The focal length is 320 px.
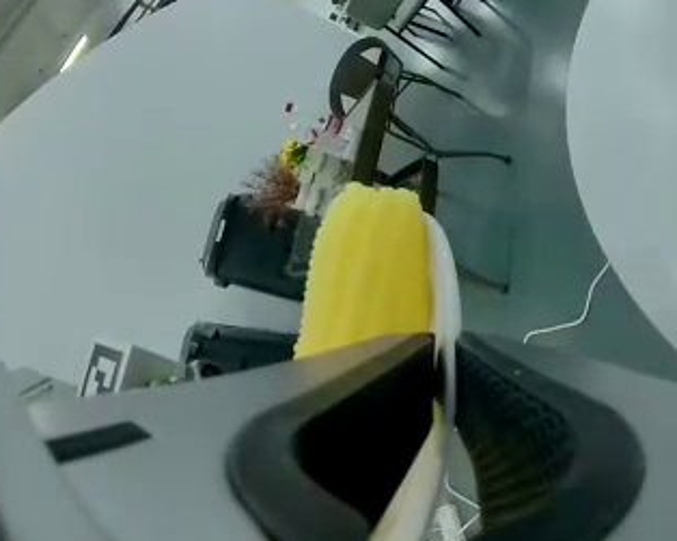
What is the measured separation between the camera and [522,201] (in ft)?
3.449

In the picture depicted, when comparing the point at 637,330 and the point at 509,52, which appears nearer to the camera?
the point at 637,330

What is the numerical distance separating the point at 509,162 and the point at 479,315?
0.636 m

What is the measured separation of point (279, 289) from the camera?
85.85 inches

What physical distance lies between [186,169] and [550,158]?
2.450 m

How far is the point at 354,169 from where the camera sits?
880 millimetres

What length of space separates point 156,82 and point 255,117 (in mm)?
914

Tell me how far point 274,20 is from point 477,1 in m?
2.189

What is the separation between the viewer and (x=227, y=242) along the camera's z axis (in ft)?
6.799

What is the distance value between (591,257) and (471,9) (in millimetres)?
2027

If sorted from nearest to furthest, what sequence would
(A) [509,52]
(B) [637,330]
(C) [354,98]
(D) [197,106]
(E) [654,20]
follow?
(E) [654,20]
(B) [637,330]
(A) [509,52]
(C) [354,98]
(D) [197,106]

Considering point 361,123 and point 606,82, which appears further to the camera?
point 361,123

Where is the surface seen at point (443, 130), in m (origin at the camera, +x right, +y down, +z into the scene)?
(0.584, -0.812, 1.719)

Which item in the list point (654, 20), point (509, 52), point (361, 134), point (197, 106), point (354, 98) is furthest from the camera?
point (197, 106)

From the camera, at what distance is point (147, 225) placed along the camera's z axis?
2.343 meters

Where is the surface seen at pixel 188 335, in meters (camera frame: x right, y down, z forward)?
(-0.933, 0.418, 2.147)

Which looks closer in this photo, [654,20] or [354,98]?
[654,20]

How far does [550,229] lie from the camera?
91.1 centimetres

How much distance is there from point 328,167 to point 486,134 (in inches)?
29.77

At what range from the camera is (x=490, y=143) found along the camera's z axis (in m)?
1.284

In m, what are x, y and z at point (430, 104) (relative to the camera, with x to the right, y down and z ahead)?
(0.578, -1.118, 1.963)

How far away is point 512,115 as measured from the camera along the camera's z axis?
116.5 centimetres

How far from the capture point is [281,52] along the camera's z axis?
281.5 centimetres
